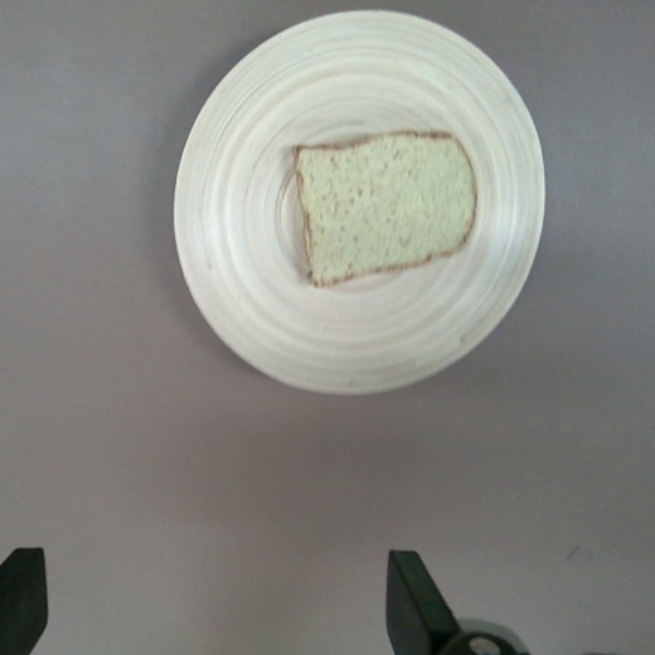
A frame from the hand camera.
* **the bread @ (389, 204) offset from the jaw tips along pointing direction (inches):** 13.1
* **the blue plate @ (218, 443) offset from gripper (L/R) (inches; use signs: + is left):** No blue plate in this image
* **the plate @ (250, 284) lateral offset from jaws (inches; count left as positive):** -0.3
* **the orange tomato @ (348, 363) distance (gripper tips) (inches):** Can't see any orange tomato
